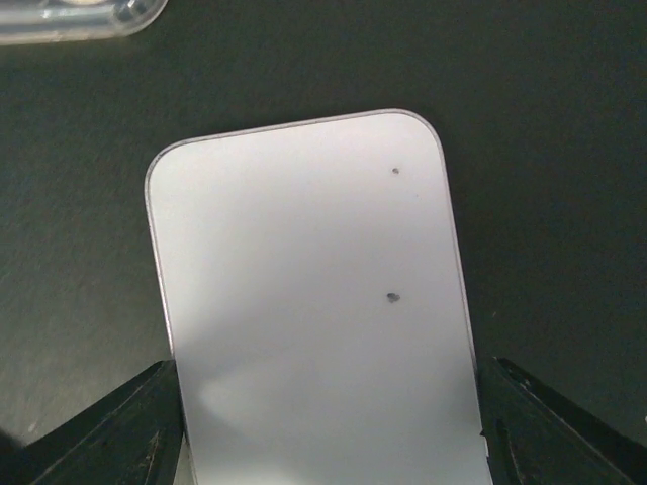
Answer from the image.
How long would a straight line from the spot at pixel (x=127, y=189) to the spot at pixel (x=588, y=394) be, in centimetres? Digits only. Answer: 13.0
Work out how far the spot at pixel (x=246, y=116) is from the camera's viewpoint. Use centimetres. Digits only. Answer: 10.0
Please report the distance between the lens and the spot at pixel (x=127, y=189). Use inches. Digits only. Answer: 3.9
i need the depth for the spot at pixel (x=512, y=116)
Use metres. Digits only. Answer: 0.100
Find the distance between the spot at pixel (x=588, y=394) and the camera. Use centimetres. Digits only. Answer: 10.2
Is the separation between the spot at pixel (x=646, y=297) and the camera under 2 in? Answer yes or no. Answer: no
